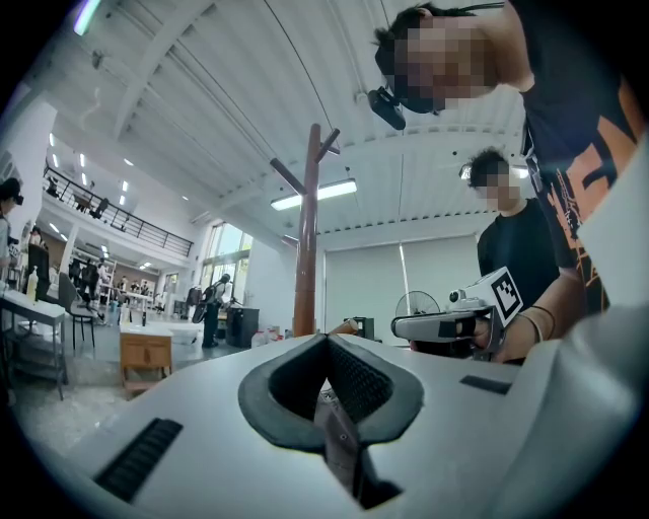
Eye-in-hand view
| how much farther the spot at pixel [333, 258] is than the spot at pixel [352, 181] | 6.0 ft |
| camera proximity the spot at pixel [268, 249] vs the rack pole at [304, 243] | the rack pole at [304, 243] |
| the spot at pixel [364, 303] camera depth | 9.7 ft |
